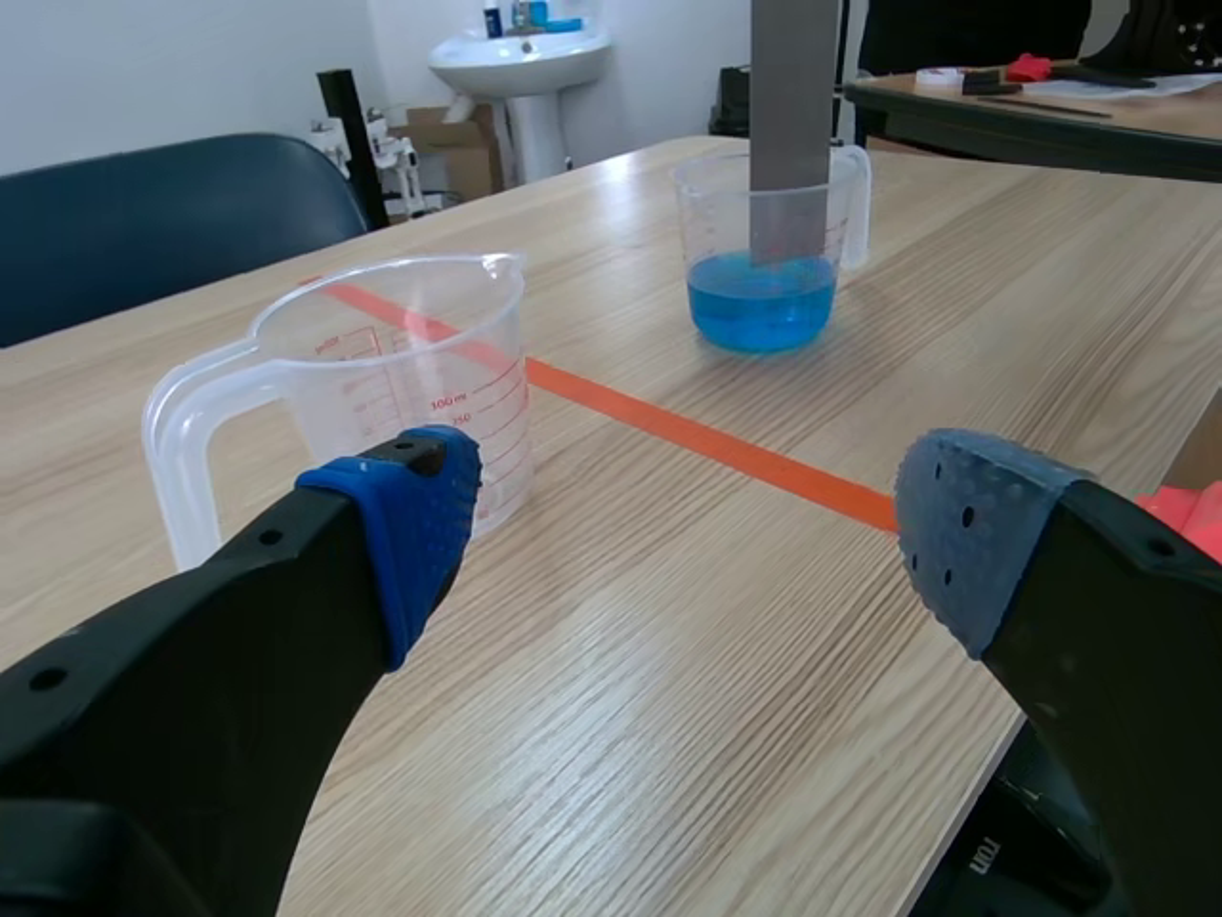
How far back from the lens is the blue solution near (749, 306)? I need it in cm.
The blue solution near (749, 306) sits about 37.6cm away.
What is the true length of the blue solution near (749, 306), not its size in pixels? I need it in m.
0.073m or so.
